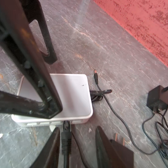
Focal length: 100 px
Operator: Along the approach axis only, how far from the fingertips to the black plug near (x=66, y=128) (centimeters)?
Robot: 2.5 centimeters
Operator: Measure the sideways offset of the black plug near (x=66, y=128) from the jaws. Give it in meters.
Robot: 0.012 meters left
